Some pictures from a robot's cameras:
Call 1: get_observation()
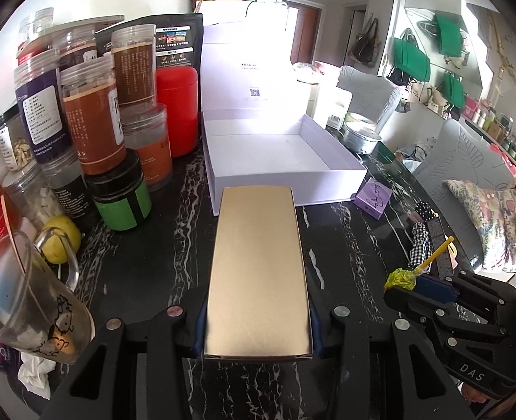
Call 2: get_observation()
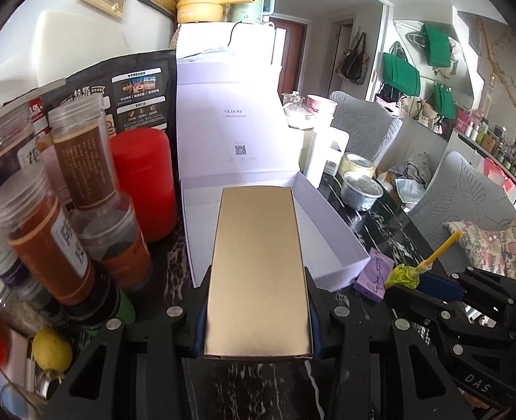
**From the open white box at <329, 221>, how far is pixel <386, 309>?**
I'd say 16.8 centimeters.

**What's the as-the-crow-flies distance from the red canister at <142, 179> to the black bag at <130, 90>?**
Approximately 16.6 centimeters.

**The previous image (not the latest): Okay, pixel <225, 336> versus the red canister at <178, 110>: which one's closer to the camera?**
It's pixel <225, 336>.

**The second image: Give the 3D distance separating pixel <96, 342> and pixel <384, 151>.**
~75.5 centimeters

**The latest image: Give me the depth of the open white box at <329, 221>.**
32.4 centimeters.

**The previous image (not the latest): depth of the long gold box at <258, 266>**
Roughly 9.5 centimeters.

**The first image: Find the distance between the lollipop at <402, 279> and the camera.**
Roughly 12.5 centimeters from the viewpoint.

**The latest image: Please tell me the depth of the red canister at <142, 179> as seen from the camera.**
Looks like 22.3 centimeters.

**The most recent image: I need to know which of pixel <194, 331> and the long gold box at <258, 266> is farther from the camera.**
It would be the long gold box at <258, 266>.

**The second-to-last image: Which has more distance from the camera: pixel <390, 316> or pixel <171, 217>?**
Pixel <171, 217>, I'd say.

